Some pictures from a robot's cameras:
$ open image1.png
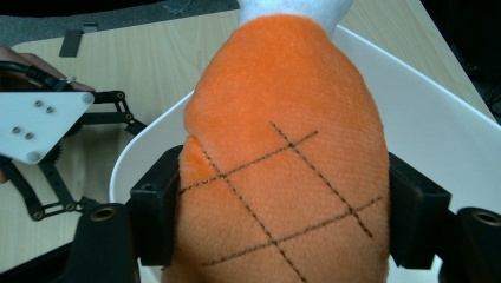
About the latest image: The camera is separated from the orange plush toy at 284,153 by 2.7 inches.
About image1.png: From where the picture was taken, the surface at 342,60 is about 3.1 inches away.
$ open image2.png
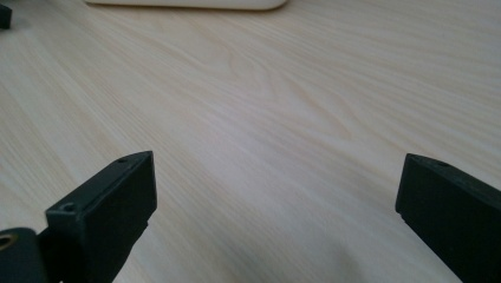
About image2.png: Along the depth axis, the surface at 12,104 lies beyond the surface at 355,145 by 1.5 inches.
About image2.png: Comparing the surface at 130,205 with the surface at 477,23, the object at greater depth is the surface at 477,23.
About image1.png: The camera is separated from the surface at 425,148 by 8.2 inches.
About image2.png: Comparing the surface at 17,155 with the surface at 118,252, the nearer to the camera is the surface at 118,252.
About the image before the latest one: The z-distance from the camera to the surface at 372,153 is 2.8 inches.
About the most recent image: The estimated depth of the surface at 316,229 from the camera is 5.2 inches.
